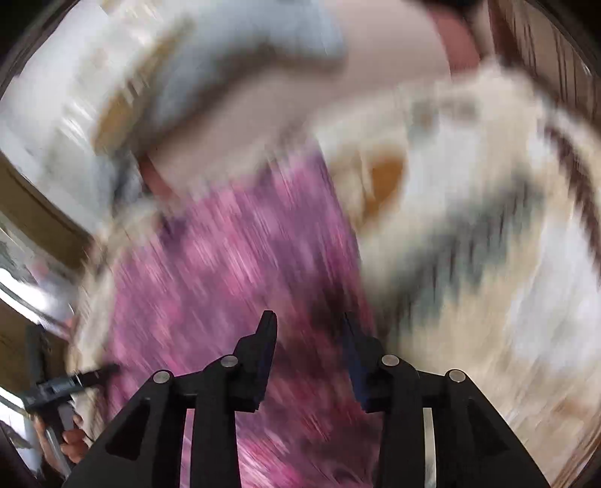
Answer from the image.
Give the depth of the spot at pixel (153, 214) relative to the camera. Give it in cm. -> 45.6 cm
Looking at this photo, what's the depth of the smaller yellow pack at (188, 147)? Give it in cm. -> I don't see any smaller yellow pack in this image.
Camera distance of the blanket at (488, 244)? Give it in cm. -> 10.7 cm
